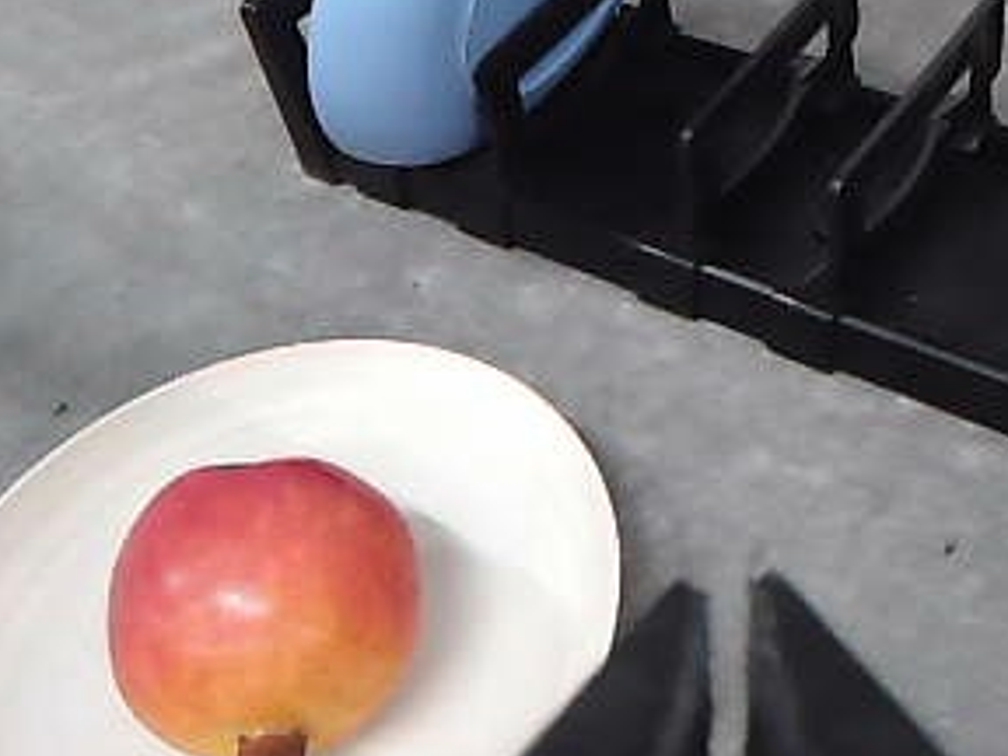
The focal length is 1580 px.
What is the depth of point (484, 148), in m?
0.547
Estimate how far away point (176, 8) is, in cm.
69.6
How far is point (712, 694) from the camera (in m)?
0.107
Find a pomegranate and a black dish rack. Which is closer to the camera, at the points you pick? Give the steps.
Pomegranate: pixel (267, 575), depth ≈ 39.0 cm
Black dish rack: pixel (929, 250), depth ≈ 52.7 cm
Comparison: 39.0 < 52.7
Closer to the camera: pomegranate
